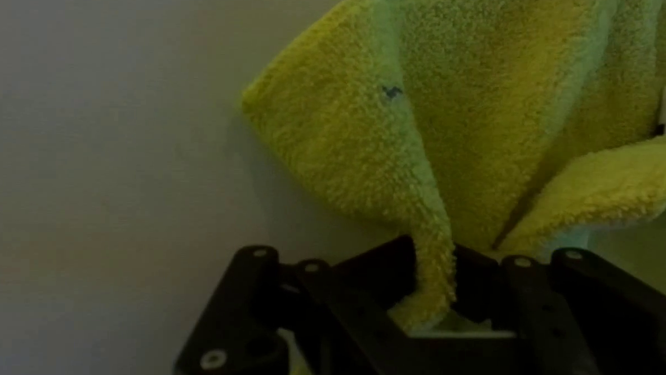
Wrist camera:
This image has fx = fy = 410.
### 7 centimeters: is the towel at (x=332, y=127) farther than that from the camera? Answer yes or no.
yes

### For this image, determine the depth of the spot at pixel (x=15, y=10).
approximately 12.7 centimeters

### Distance between the spot at pixel (x=641, y=138) and the towel at (x=332, y=127) please
approximately 15.1 centimeters

### Depth of the spot at pixel (x=540, y=66) from the viewer?
approximately 16.5 centimeters

### From this vantage point, how far off is the spot at pixel (x=657, y=200)?
approximately 13.1 centimeters

### What is the depth value of the spot at pixel (x=364, y=150)?
approximately 13.7 centimeters

### which is deeper the spot at pixel (x=19, y=328) or the spot at pixel (x=641, y=138)
the spot at pixel (x=641, y=138)

### Give the depth of the spot at pixel (x=282, y=102) relative to the camera.
approximately 14.1 centimeters

